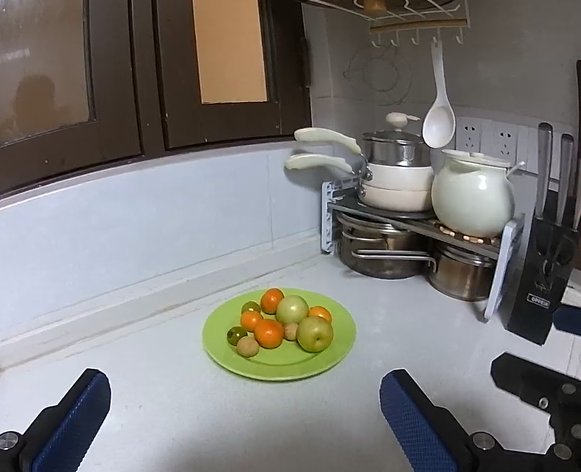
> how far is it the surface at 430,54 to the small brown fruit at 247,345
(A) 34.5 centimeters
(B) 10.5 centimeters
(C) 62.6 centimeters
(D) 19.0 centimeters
C
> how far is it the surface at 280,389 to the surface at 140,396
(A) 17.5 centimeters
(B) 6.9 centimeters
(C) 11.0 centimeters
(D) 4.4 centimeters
A
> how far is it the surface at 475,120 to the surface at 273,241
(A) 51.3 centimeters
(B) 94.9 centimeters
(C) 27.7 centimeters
A
